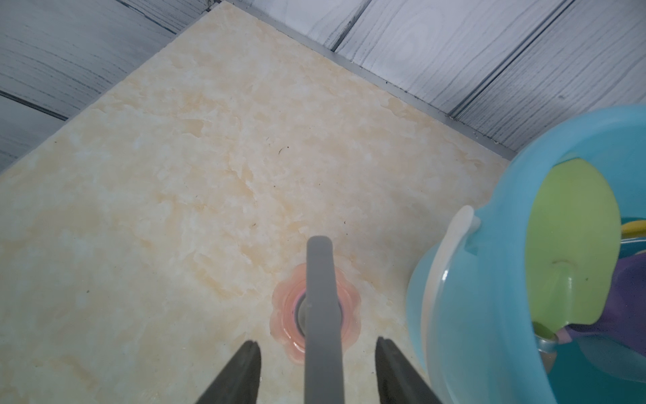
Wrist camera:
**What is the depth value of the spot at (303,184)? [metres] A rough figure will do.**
0.30 m

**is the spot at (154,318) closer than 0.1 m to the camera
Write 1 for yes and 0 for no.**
0

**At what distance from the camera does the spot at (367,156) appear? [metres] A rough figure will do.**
0.32 m

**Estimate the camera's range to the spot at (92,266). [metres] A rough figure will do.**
0.27 m

